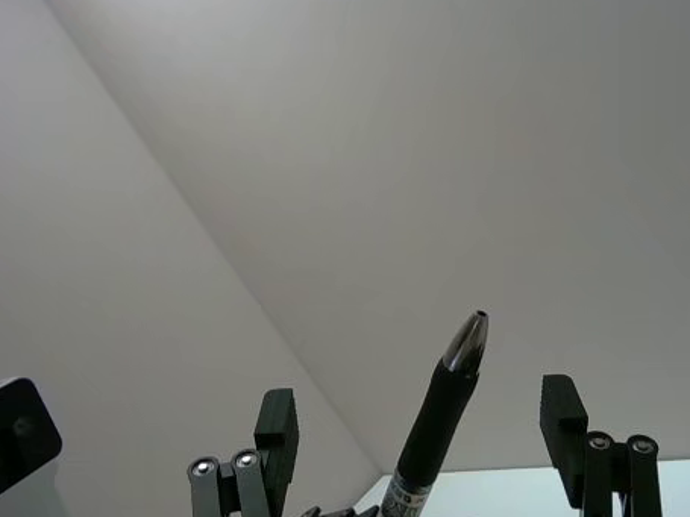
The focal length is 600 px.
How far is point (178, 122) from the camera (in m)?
0.783
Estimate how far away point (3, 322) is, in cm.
66.7
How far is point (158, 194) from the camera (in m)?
0.819
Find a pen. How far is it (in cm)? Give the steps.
Pixel: (455, 375)
Endpoints: (418, 412), (455, 427)
Apparent size = √((455 - 418)² + (427 - 412)²) = 40 px
Actual size ≈ 1.0 cm
Depth = focal length × actual size / apparent size = 600 × 1.0 / 40 = 15.0 cm
